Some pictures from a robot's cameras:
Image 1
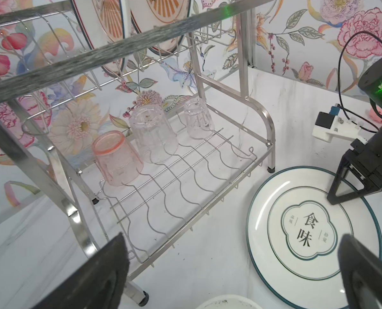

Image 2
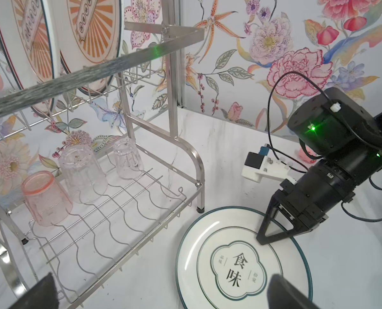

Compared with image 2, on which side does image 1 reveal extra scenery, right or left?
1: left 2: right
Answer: 1
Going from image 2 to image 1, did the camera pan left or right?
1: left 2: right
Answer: 1
